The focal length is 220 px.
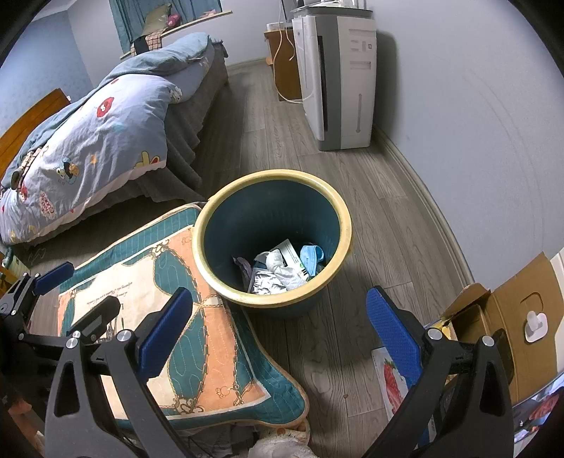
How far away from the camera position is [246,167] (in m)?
0.863

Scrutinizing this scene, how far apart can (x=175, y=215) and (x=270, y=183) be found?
21.2cm

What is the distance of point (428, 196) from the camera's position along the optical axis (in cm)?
56.1

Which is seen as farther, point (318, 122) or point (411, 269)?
point (318, 122)

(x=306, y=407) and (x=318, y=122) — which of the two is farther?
(x=318, y=122)

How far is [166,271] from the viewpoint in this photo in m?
0.354

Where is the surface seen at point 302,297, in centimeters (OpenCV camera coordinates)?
(3.0, 8.6, 27.0)

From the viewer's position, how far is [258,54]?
216.9 cm

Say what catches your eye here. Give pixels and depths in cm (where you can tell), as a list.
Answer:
- white air purifier [345,78]: 58.9 cm
- blue quilt [99,127]

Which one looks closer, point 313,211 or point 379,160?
point 313,211

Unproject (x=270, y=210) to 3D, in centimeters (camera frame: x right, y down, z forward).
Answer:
(-1.9, -4.3, 46.0)

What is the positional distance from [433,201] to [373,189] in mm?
220

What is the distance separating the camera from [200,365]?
0.253m

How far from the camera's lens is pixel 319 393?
386mm

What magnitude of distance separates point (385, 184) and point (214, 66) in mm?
1412

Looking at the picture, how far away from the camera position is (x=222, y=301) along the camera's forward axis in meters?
0.317

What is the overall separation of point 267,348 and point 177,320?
1.475 feet

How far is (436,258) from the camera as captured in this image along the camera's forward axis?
0.519 m
